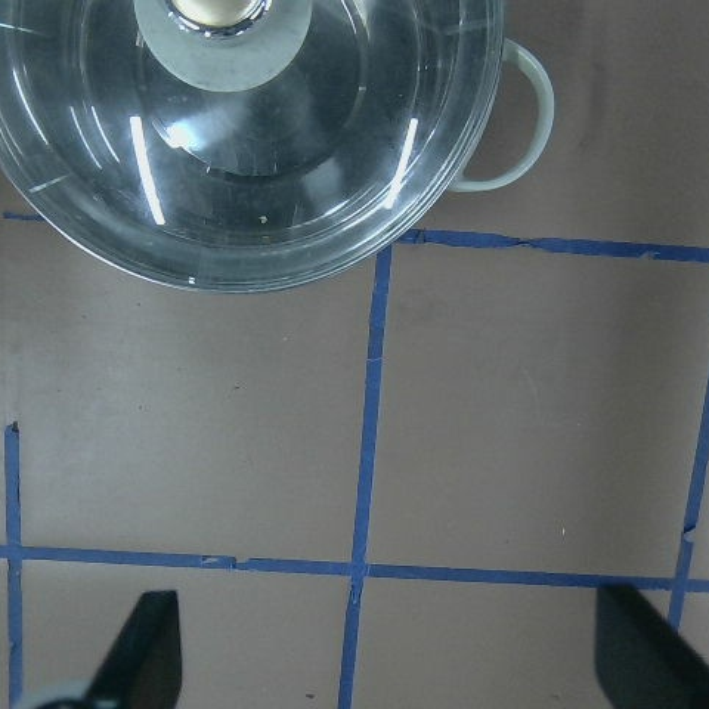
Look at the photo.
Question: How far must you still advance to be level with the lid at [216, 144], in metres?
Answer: 0.273

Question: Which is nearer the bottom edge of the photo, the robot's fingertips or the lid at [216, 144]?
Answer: the robot's fingertips

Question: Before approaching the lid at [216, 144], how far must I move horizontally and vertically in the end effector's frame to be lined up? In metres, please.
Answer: 0.083 left and 0.156 up

